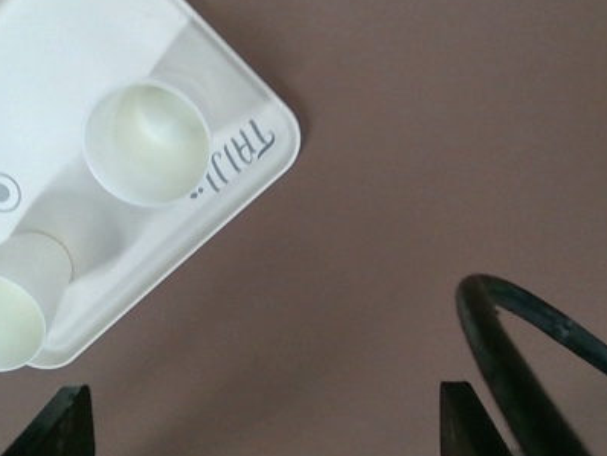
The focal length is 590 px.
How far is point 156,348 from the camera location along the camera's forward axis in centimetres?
50.4

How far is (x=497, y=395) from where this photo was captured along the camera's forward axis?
3.99 inches

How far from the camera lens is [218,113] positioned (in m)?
0.42

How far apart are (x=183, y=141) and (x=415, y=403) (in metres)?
0.31

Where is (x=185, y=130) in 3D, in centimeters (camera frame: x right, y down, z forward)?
(-7.9, -6.5, 39.0)

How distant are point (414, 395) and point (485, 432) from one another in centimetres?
42.2

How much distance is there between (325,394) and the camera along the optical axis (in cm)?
52.8

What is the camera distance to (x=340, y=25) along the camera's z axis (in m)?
0.39

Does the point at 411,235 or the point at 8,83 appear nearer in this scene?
the point at 8,83

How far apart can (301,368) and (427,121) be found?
9.28 inches

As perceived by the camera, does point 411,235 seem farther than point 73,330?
No

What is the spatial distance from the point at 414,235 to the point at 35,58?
0.30 meters

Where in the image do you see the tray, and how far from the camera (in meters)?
(9,98), 0.410 meters

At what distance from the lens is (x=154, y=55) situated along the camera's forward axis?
39.7cm

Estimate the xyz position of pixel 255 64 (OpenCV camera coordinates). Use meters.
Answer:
(-0.033, -0.114, 0.404)

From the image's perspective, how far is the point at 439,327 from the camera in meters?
0.50

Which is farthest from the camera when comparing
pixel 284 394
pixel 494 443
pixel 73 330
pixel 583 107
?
pixel 284 394

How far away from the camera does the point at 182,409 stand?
0.53 metres
